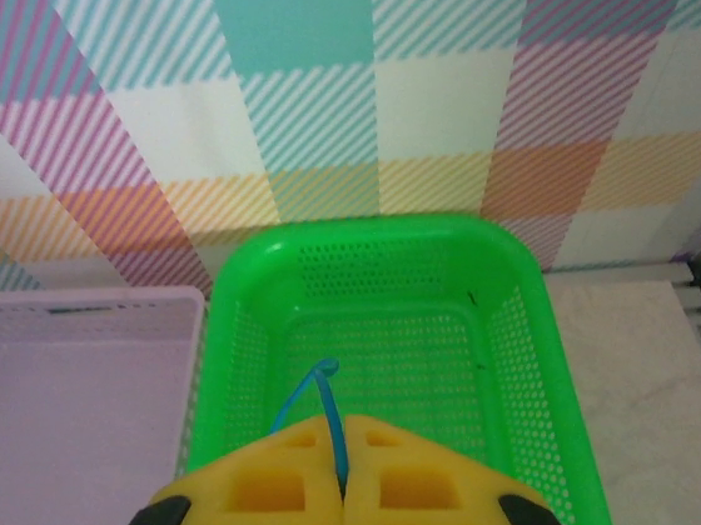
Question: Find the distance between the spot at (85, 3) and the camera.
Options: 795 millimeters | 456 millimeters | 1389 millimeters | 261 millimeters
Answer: 261 millimeters

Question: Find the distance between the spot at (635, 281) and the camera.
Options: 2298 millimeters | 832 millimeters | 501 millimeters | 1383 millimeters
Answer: 501 millimeters

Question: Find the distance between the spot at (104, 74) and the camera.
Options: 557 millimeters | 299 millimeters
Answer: 299 millimeters

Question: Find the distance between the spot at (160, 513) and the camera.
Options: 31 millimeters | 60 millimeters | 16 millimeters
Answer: 60 millimeters

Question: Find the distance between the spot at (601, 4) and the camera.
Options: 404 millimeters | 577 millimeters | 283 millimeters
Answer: 283 millimeters

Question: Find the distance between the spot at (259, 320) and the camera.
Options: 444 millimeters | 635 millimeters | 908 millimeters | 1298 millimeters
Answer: 444 millimeters

